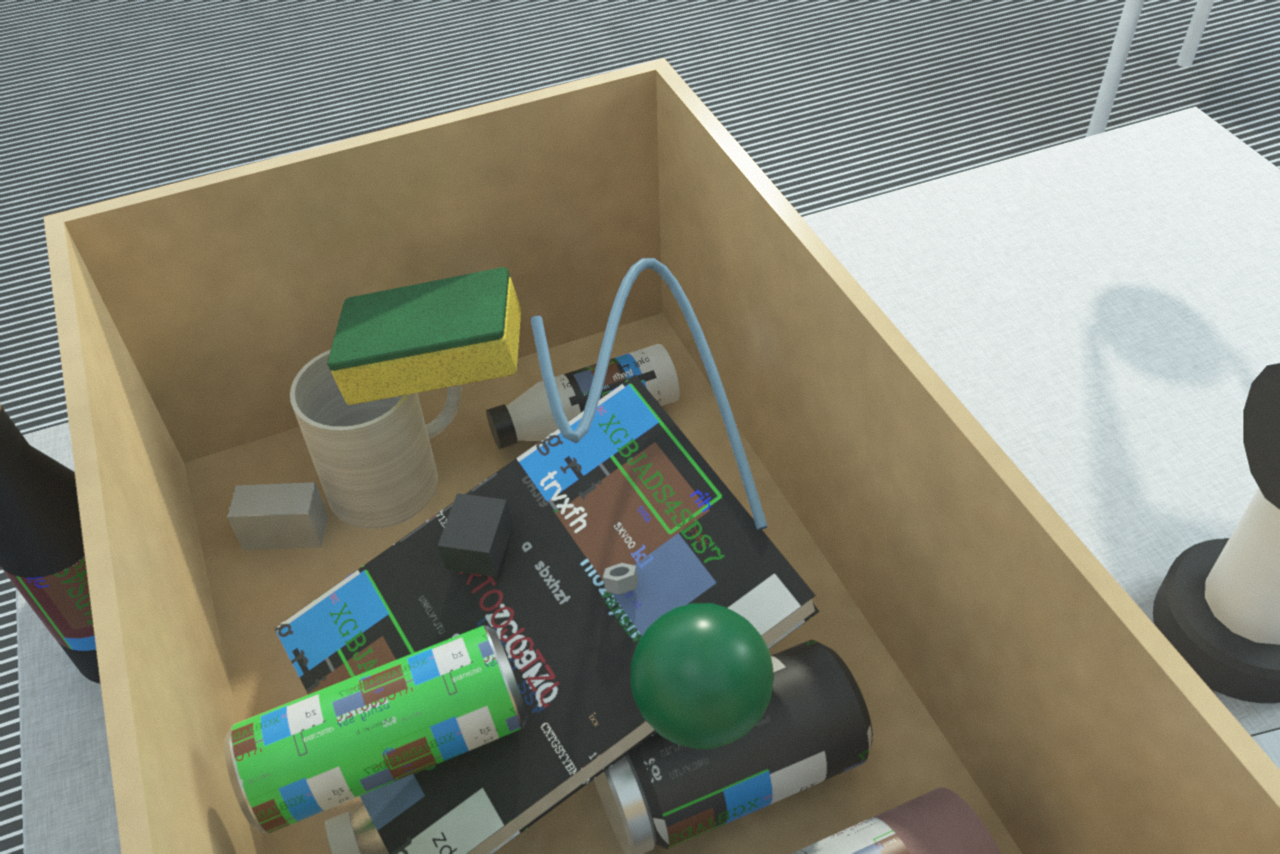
How far do you reckon the bottle at (574, 393) is from the block at (278, 516)? Answer in a sentence. I get 215 millimetres.
How far do you reckon the spot at pixel (788, 546) is from the mug at (370, 455)? Answer in a sentence. I get 279 millimetres.
How far do you reckon the spot at pixel (438, 297) is from the spot at pixel (421, 24)? Answer in a sentence. I get 1944 millimetres.
How far do you reckon the spot at pixel (1193, 111) is from the spot at pixel (329, 323)? Answer in a sentence. I get 833 millimetres.
How far do you reckon the spot at pixel (306, 822) is from the spot at pixel (227, 582)? Answer in a sentence. I get 186 millimetres.
depth of the bottle at (574, 393)
Answer in a sentence. Its depth is about 812 millimetres.
